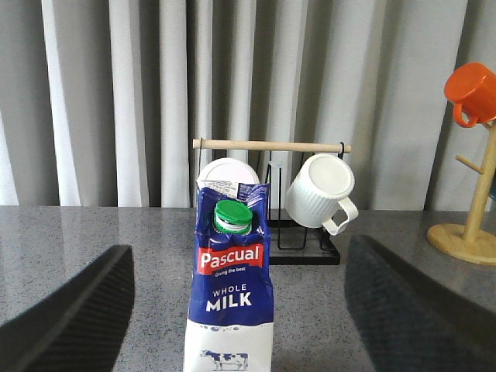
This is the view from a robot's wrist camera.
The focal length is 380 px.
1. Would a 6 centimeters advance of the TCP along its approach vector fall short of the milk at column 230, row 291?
Yep.
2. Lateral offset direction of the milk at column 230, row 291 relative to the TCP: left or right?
Left.
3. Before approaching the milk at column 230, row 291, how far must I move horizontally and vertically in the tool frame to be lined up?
1.1 centimeters to the left, 11.8 centimeters down.
